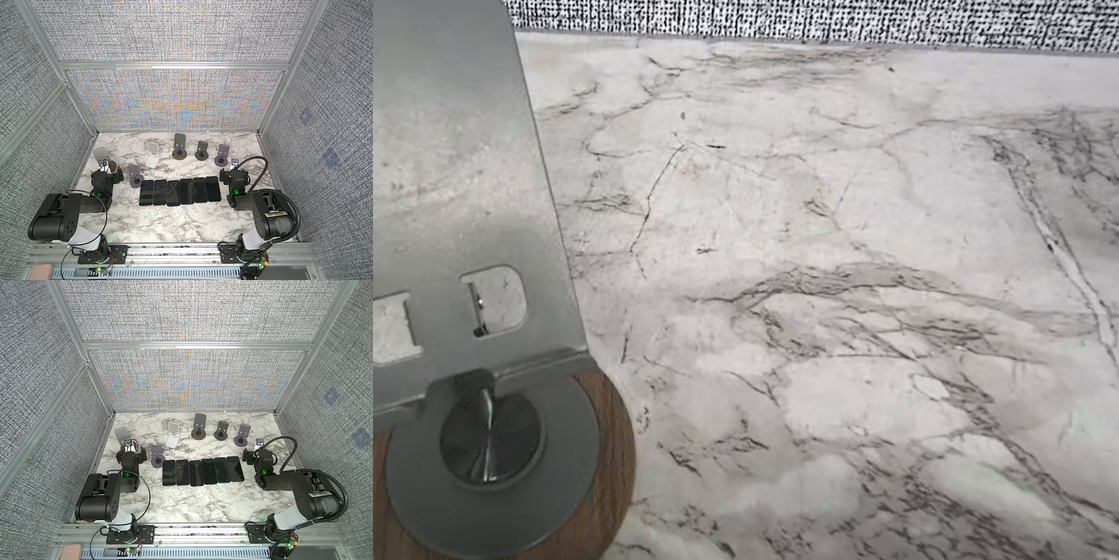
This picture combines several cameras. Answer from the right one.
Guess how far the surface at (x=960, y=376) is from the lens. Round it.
It's about 25 centimetres away.
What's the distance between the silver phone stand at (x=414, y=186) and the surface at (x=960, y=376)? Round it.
About 20 centimetres.
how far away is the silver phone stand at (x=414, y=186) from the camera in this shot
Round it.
It's about 14 centimetres away.
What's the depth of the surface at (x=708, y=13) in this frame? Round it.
Maybe 45 centimetres.
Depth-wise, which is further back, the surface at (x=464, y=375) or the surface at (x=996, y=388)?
The surface at (x=996, y=388) is the farther one.
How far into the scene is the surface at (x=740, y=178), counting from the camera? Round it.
The depth is 32 centimetres.
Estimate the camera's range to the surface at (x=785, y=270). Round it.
That's 28 centimetres.
